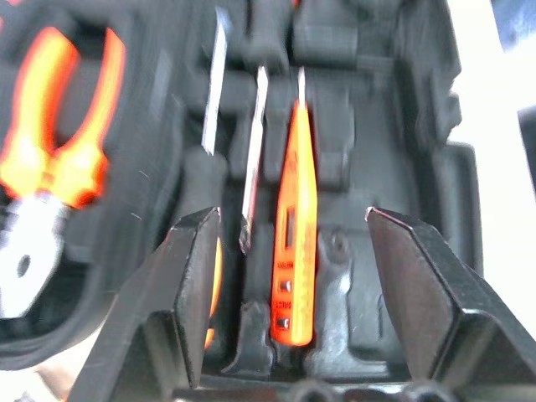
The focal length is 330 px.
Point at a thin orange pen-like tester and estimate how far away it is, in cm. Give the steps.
Location: (293, 242)
Edge pixels: (276, 209), (317, 211)
Apparent size = √((317 - 276)² + (211 - 209)²) = 41 px
Physical size ≈ 1.8 cm
Distance = focal length · physical size / apparent size = 330 · 1.8 / 41 = 14.5 cm
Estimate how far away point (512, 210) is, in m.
0.163
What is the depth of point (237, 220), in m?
0.141
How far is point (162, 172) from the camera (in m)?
0.139
